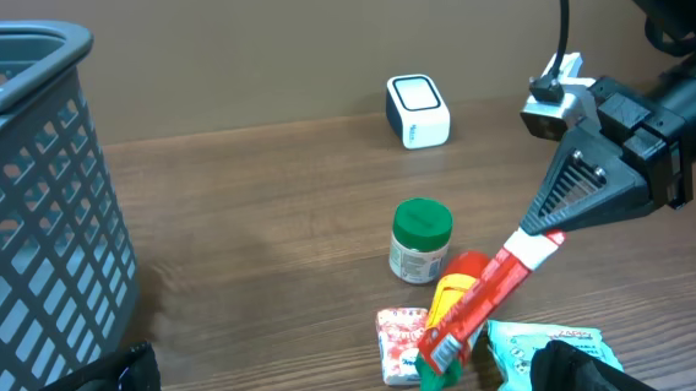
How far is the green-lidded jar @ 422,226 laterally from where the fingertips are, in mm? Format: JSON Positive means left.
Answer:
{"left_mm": -77}
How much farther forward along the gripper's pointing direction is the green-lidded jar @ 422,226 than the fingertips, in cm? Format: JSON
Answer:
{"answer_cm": 32.1}
